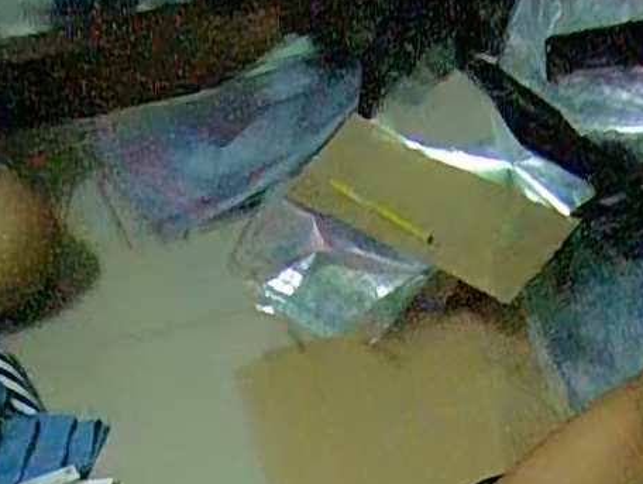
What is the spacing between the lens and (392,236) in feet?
2.337

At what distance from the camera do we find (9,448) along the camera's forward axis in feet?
2.202

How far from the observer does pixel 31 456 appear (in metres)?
0.674

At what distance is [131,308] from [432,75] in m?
0.386

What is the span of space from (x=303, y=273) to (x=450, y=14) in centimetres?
25.9

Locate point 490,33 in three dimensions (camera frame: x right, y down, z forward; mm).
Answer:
(163, -201, 774)

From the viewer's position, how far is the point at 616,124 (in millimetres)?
779

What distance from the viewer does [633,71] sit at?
771 mm

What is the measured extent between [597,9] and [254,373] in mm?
466

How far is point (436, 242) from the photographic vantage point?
73.9 centimetres

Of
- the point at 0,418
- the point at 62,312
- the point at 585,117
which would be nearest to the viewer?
the point at 0,418

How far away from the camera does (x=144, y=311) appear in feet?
2.781

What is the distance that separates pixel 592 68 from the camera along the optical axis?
756 millimetres

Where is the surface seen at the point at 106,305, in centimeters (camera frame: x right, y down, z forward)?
(-21.9, 6.5, 82.6)

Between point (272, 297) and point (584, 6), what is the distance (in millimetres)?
395

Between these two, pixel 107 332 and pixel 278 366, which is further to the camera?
pixel 107 332

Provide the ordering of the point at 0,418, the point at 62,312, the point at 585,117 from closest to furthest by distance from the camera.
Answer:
the point at 0,418, the point at 585,117, the point at 62,312

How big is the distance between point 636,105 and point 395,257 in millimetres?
290

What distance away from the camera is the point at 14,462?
0.668 m

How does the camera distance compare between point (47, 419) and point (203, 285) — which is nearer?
point (47, 419)

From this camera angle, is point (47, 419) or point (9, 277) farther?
point (9, 277)

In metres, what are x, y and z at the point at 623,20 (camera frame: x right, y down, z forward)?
(0.287, -0.210, 0.758)

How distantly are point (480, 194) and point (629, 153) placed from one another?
0.549 ft
